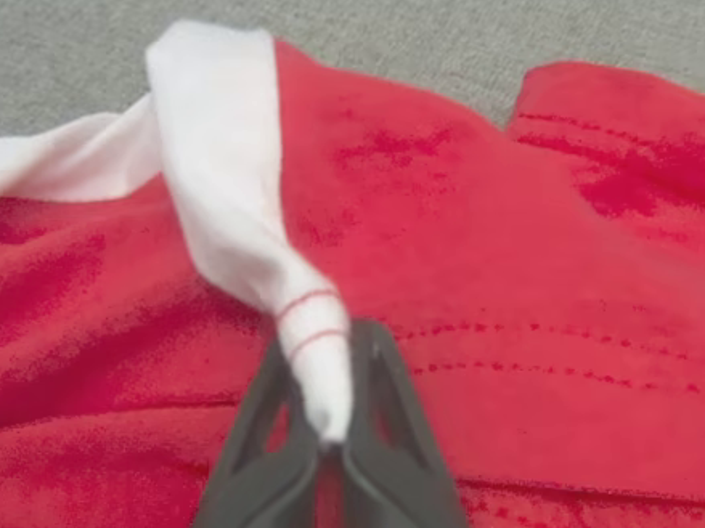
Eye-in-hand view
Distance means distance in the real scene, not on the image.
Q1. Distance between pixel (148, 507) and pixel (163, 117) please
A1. 5.6 cm

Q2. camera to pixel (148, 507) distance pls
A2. 9.8 cm

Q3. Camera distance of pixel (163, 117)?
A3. 11.8 cm

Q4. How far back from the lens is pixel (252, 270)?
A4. 10.2 cm

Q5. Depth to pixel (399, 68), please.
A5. 18.5 cm

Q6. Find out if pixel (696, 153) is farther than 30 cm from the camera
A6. no

